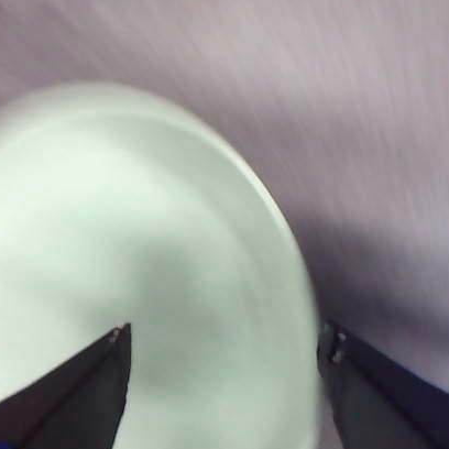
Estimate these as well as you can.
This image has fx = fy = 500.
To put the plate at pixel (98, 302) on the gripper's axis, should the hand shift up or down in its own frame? Go down.
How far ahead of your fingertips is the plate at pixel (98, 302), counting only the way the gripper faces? 8.0 cm or so.
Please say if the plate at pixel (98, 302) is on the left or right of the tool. Going by the photo, left.
